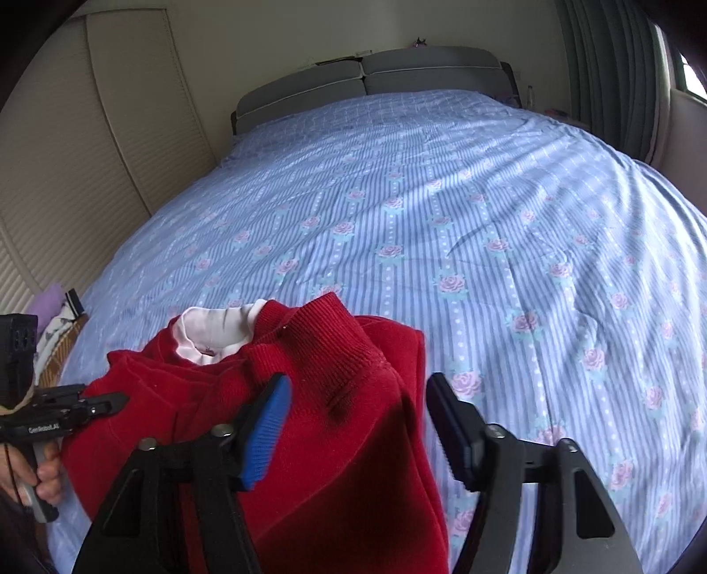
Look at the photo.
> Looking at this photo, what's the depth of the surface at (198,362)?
The depth is 21 centimetres.
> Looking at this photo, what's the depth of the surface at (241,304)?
The depth is 25 centimetres.
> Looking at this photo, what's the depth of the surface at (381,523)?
The depth is 9 centimetres.
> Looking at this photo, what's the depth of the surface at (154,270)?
The depth is 38 centimetres.
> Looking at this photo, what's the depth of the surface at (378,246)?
The depth is 26 centimetres.
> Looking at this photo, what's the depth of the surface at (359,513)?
The depth is 9 centimetres.
